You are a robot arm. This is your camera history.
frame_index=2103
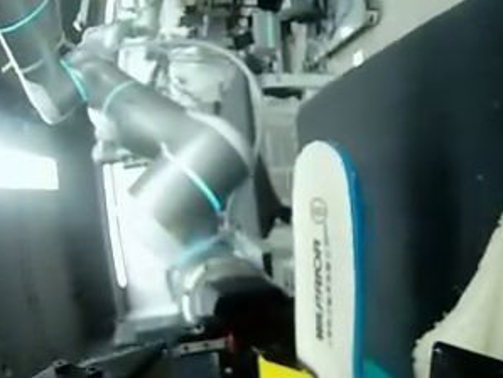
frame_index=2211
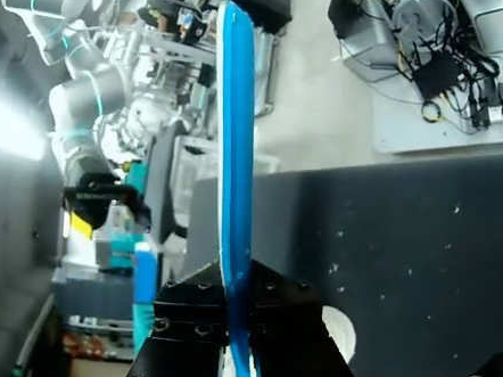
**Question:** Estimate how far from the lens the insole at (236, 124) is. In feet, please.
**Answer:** 0.2 ft.

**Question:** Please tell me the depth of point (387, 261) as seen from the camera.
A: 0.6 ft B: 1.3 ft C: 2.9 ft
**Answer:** A

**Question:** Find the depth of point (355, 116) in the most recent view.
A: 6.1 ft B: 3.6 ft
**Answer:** B

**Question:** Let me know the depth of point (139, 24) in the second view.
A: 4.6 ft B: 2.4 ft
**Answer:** A

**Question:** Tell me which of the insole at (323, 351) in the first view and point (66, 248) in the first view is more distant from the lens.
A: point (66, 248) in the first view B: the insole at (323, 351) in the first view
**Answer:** A

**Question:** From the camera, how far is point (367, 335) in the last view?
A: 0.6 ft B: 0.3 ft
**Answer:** A

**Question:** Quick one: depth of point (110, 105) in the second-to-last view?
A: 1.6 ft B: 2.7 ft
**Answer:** A

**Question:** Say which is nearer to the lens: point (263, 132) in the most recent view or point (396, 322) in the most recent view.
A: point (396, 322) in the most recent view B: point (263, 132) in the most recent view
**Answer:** A

